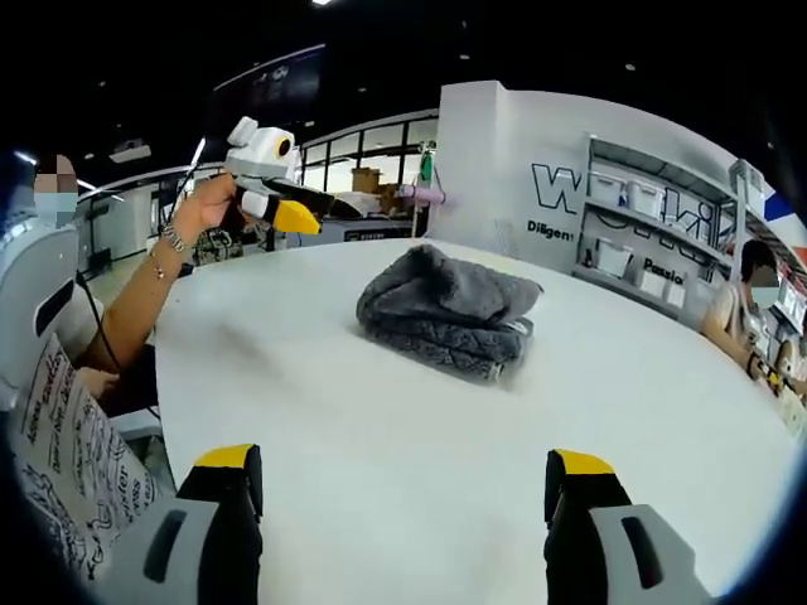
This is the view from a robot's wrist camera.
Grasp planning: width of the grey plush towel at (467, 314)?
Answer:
~10.9 centimetres.
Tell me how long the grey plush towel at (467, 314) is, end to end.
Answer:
~18.4 centimetres.
